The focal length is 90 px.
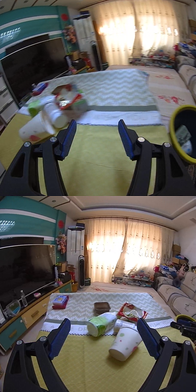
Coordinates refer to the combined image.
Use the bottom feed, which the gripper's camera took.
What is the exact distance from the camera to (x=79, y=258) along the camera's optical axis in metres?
2.322

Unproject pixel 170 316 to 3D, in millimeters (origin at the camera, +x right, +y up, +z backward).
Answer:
(373, -118, -361)

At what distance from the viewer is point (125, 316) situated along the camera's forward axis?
312mm

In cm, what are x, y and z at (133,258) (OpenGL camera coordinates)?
(109.9, 112.3, -260.2)

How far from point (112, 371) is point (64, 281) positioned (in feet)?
6.687

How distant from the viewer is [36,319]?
1.188 metres

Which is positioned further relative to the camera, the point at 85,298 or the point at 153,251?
the point at 153,251

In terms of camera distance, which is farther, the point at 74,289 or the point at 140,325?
the point at 74,289

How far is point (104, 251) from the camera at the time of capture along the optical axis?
8.845ft

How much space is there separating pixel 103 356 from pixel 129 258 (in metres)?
2.909

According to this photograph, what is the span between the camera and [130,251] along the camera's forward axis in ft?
8.302

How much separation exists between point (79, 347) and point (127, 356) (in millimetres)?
143

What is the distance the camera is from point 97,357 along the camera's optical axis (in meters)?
0.211

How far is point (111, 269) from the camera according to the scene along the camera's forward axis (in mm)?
2881

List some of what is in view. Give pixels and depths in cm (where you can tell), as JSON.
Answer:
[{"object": "smaller white cup", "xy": [121, 324]}, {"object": "brown tray", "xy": [102, 307], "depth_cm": 40.9}, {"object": "sofa", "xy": [190, 294]}, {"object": "water bottle", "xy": [23, 298]}, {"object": "green-and-white bottle", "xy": [101, 324], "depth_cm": 27.1}, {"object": "cloth-covered table", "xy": [81, 361], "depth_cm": 19.6}]

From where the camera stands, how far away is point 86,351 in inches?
9.13

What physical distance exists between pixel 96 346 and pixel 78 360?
0.073 metres

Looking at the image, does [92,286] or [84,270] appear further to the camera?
[84,270]
